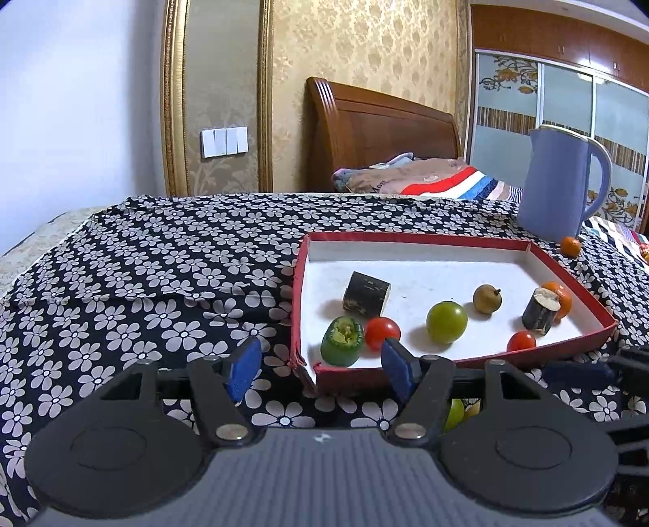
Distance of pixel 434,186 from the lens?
124.9 cm
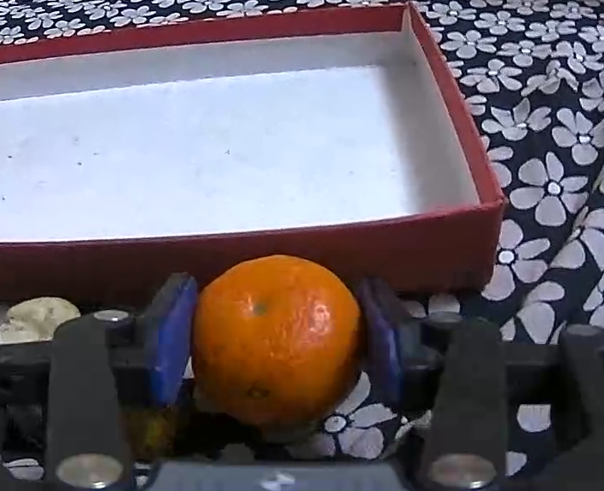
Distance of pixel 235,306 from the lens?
12.8 cm
